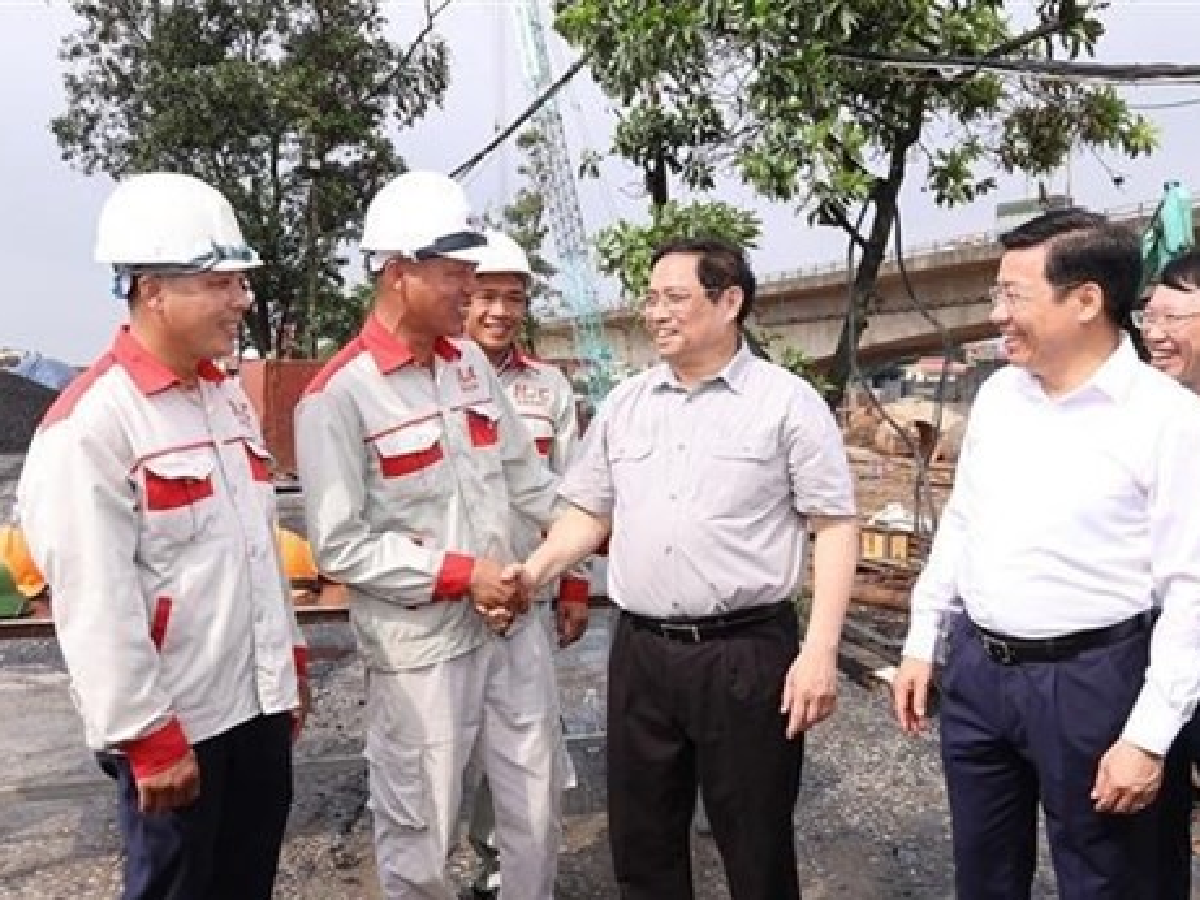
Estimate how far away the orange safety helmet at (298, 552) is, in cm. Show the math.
Edges: (288, 528), (305, 584)
True size ≈ 17.6 cm
Size in pixels = sqrt((305 - 288)^2 + (584 - 528)^2) = 59 px
Focal length ≈ 1240 px
Depth = focal length * true size / size in pixels = 1240 * 17.6 / 59 = 369.9 cm
